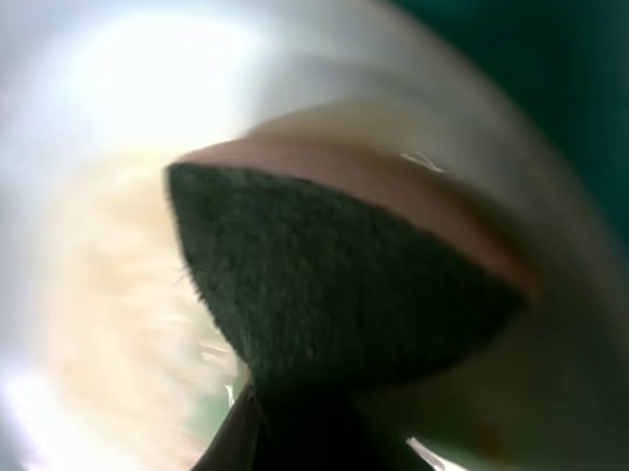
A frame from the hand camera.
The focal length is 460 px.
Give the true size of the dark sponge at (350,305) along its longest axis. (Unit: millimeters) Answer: Around 55 mm
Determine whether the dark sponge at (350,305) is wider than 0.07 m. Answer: No
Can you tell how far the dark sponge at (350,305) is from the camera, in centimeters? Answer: Around 7.0 cm
